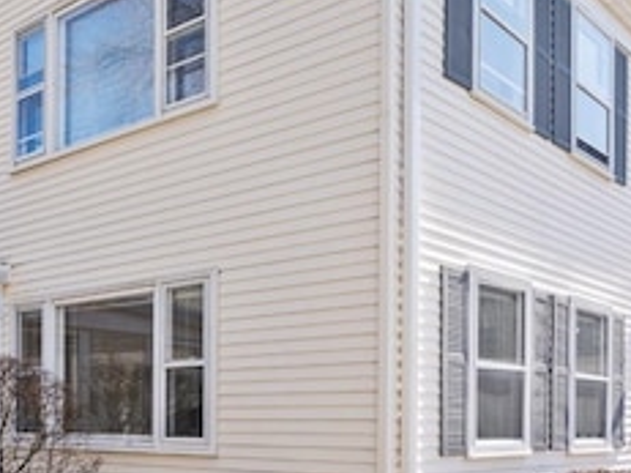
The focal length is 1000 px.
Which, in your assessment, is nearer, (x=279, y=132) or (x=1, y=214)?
(x=279, y=132)

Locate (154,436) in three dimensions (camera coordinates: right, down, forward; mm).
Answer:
(-1407, 1736, 8565)

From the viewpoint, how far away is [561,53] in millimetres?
10098

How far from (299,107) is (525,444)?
11.4ft

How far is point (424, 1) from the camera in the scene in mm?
7749

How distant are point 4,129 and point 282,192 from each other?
4.29 meters

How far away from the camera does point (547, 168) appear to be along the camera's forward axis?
9754mm

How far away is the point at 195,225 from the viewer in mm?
8476

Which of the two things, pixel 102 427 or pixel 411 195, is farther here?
pixel 102 427

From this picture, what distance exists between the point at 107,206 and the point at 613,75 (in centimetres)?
575

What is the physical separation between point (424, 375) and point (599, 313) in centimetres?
388

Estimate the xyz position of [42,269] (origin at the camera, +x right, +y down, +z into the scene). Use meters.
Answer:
(-2.78, 0.33, 9.88)

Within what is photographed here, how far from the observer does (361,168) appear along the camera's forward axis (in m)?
7.45

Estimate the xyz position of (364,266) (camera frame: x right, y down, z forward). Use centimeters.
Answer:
(33, 22, 737)

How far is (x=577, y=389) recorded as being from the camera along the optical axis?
1013 cm

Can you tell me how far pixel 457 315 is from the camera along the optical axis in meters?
7.89

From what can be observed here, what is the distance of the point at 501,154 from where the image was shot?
8.89 meters

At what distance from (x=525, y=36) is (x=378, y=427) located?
415cm

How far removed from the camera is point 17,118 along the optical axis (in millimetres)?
10562

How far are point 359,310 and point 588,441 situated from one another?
394 cm

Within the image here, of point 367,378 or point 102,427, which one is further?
point 102,427
